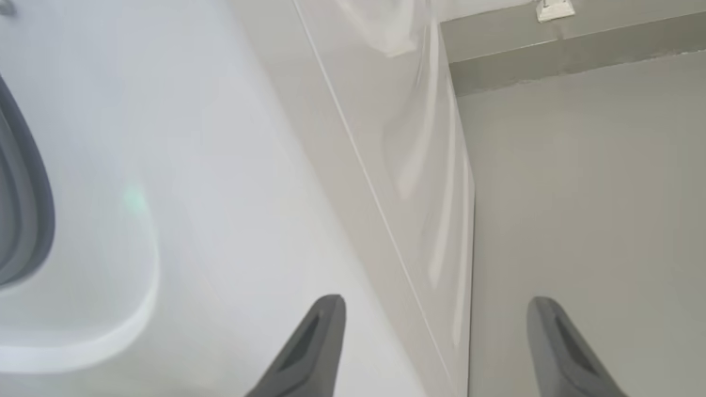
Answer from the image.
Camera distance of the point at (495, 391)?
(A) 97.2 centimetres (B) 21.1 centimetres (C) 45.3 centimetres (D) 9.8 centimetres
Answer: C
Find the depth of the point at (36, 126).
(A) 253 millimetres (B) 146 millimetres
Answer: A
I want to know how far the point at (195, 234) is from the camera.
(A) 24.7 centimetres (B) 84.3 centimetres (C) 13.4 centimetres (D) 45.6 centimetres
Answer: A
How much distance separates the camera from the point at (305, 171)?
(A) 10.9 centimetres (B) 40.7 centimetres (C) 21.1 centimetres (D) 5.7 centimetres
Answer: C
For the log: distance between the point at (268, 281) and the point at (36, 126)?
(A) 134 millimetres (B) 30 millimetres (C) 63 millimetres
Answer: A
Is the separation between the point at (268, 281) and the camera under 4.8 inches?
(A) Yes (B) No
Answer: B
